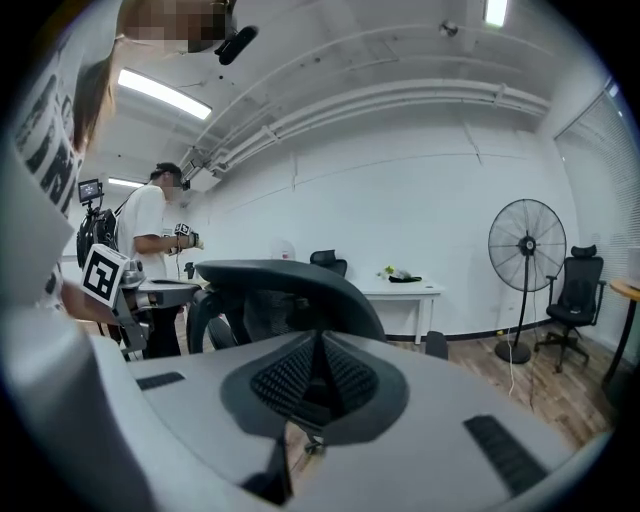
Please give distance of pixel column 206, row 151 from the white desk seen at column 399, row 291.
around 3.89 m
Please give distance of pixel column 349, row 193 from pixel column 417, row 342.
around 1.98 m
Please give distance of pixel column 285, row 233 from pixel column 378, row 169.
around 1.52 m
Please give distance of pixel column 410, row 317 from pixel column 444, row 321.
around 0.40 m
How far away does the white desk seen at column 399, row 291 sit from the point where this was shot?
around 1.05 m
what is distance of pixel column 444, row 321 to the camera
around 1.32 m
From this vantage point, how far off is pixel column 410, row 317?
around 1.51 m
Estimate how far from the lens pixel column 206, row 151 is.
around 2.20 m
